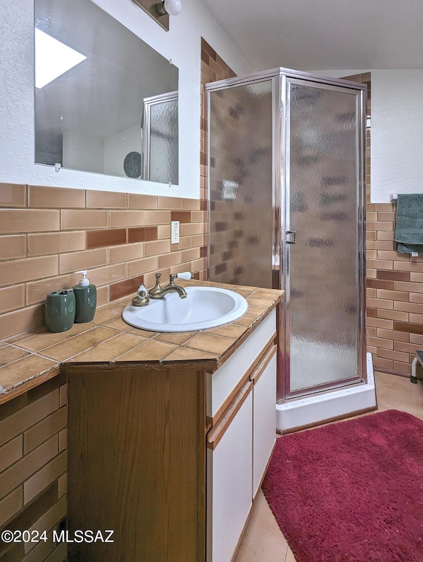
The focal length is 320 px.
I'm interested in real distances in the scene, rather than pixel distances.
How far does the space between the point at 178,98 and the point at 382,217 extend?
1.69m

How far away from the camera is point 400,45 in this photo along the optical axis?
195cm

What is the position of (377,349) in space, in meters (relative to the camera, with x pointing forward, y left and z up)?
(2.51, -1.28, -0.53)

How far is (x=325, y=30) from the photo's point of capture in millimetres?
1847

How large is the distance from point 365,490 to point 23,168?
5.66ft

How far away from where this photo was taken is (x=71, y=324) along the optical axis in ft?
3.05

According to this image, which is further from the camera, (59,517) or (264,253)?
(264,253)

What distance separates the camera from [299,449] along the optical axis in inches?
63.3

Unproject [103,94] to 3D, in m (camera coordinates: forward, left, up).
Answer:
(1.11, 0.37, 0.64)

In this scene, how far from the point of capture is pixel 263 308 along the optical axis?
1.18 meters

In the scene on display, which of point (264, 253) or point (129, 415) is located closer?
point (129, 415)

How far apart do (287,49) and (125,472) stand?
245 centimetres

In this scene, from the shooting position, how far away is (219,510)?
2.93ft

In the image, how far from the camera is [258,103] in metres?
1.75

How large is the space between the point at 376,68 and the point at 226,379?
8.20ft

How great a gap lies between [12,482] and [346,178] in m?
1.97

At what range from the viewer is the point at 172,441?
842 mm

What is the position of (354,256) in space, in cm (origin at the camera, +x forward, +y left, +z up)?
(191, -84, 14)

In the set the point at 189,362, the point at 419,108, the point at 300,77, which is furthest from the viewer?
the point at 419,108

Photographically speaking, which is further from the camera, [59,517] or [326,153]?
[326,153]

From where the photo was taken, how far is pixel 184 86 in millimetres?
1606

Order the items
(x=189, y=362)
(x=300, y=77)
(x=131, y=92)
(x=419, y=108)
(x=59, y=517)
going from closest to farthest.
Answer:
1. (x=189, y=362)
2. (x=59, y=517)
3. (x=131, y=92)
4. (x=300, y=77)
5. (x=419, y=108)

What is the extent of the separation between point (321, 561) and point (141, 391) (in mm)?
881
